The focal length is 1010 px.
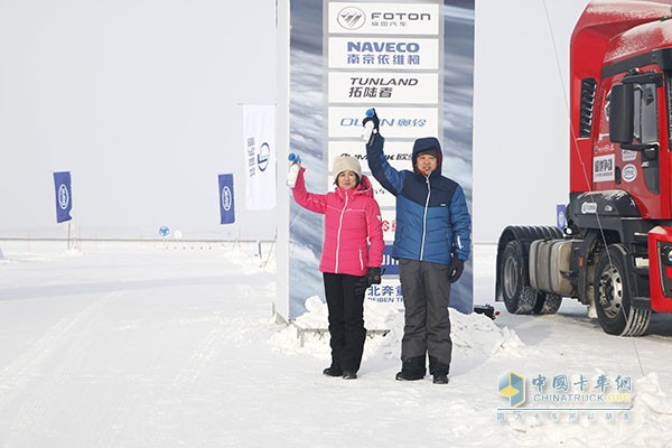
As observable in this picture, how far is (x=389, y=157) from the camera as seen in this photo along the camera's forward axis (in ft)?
34.8

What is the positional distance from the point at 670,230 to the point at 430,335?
138 inches

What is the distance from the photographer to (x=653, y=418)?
5715mm

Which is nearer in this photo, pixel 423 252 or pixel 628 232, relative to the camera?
pixel 423 252

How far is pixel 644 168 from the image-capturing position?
1066 cm

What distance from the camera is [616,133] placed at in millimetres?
10219

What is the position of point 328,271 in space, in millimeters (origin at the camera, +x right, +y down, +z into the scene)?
(-57, 374, 7941)

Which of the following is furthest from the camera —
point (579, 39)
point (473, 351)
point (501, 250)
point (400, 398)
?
point (501, 250)

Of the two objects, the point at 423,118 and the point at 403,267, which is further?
the point at 423,118

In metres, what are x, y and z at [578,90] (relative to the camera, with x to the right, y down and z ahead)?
(2.99, -1.65, 12.47)

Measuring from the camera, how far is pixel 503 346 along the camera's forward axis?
960 centimetres

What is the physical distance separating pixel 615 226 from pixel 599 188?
82cm

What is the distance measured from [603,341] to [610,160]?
2.08 m

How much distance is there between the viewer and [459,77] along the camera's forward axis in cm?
1073

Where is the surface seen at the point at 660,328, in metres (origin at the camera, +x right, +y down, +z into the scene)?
(4.12, 1.33, 12.83)

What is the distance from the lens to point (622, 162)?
11.2m

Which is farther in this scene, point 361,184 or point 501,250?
point 501,250

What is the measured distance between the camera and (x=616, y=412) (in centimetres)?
569

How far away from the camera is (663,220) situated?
34.7 ft

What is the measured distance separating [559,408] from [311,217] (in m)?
5.12

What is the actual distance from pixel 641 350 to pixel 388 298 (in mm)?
2632

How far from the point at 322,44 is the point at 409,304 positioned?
3.74 m

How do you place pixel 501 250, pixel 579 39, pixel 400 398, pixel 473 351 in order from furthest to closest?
1. pixel 501 250
2. pixel 579 39
3. pixel 473 351
4. pixel 400 398
